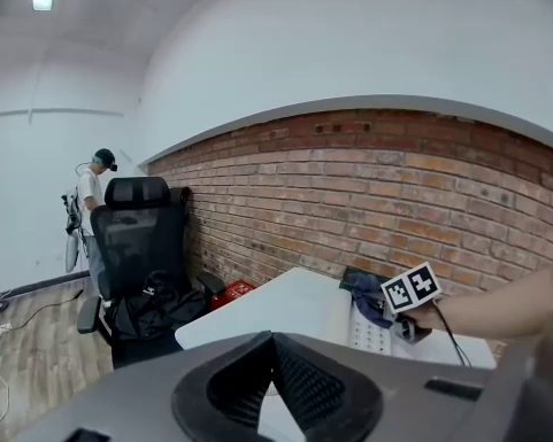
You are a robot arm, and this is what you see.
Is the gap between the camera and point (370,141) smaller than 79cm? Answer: yes
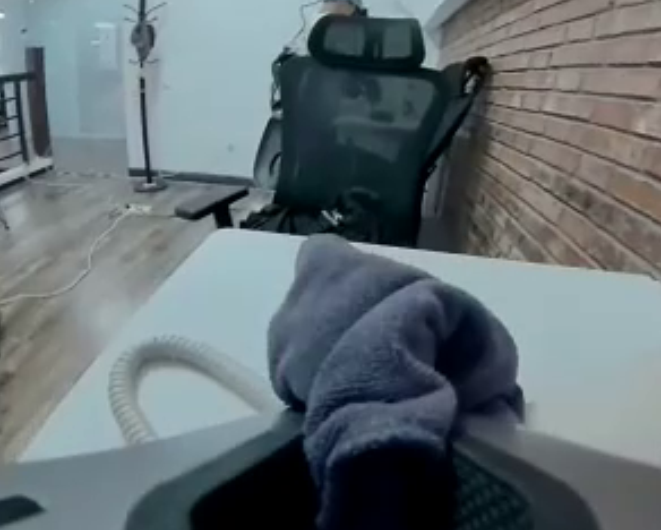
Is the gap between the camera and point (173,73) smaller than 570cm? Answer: yes
